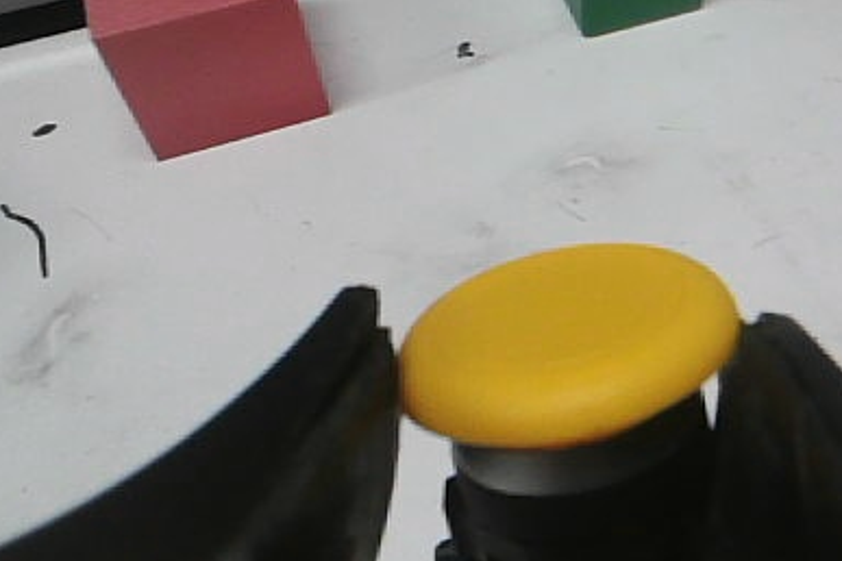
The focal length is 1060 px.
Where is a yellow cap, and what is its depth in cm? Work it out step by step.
Location: (560, 348)
Edges: (404, 383), (735, 309)
Size in pixels = √((735 - 404)² + (383 - 309)²) = 339 px
Physical size ≈ 3.6 cm
Distance = focal length × physical size / size in pixels = 1060 × 3.6 / 339 = 11.3 cm
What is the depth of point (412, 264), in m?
0.333
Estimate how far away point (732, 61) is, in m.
0.385
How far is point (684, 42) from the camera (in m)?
0.391
